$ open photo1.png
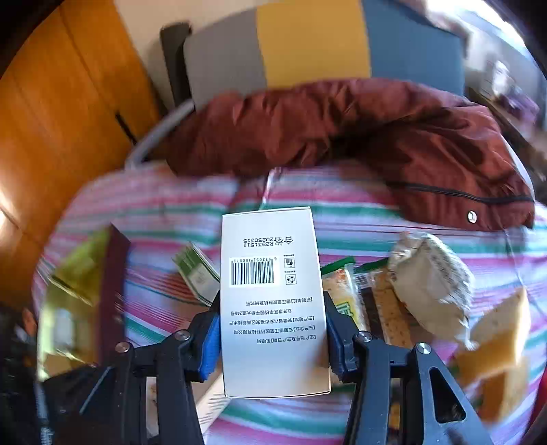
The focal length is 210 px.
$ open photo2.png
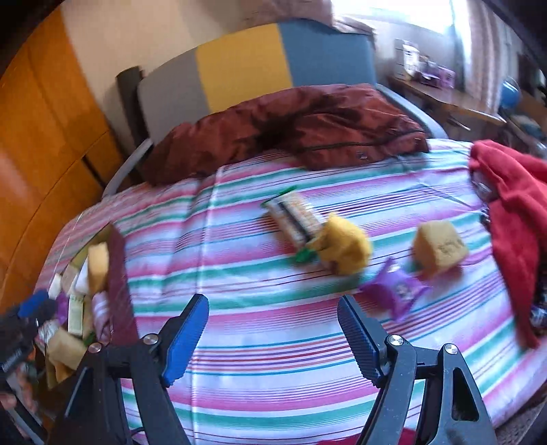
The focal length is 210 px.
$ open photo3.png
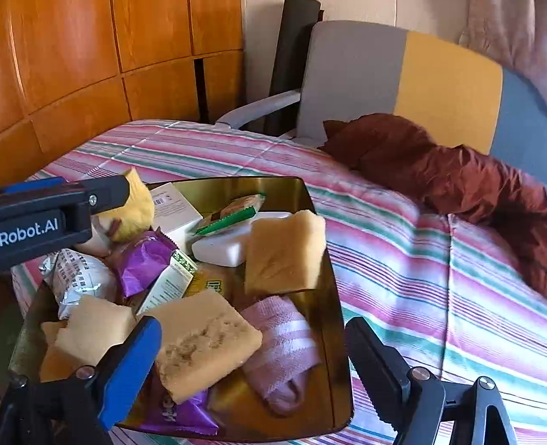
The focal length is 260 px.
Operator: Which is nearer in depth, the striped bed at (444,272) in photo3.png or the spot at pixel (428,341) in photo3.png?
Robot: The spot at pixel (428,341) in photo3.png.
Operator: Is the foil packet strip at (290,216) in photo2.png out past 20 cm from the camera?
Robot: yes
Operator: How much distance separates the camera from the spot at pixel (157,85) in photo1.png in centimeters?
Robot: 94.6 cm or so.
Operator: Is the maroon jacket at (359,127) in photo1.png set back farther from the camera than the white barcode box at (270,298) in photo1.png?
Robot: yes
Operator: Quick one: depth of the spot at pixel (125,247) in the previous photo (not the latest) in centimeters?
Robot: Close to 33.9 cm.
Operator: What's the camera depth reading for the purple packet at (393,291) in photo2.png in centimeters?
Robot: The depth is 17.6 cm.
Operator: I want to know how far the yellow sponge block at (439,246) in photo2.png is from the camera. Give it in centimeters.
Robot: 18.3 cm, roughly.
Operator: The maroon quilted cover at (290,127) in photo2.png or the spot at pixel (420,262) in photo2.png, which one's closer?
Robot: Closer: the spot at pixel (420,262) in photo2.png
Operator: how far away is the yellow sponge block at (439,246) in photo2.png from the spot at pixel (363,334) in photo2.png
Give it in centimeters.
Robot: I'd say 18.4 cm.
